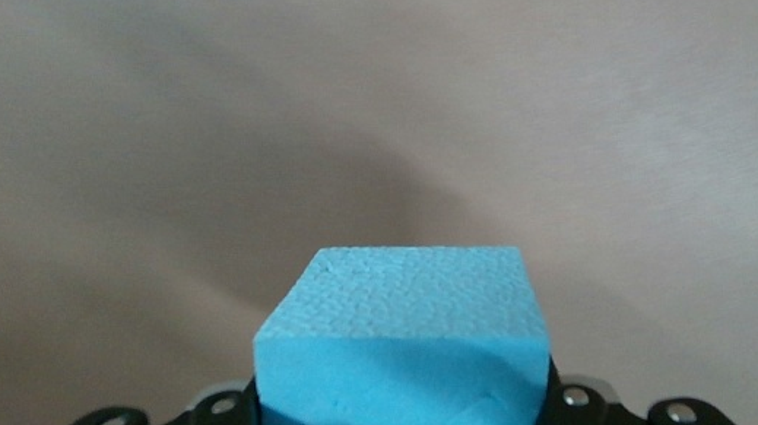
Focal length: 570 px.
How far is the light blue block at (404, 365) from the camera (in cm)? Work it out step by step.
True size ≈ 5.7 cm
Edges: (254, 365), (548, 365)
Size in pixels = 548 − 254 = 294 px
Distance = focal length × true size ÷ size in pixels = 570 × 5.7 ÷ 294 = 11.1 cm
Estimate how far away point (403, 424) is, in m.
0.109
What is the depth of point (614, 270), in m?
0.227
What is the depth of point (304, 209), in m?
0.230
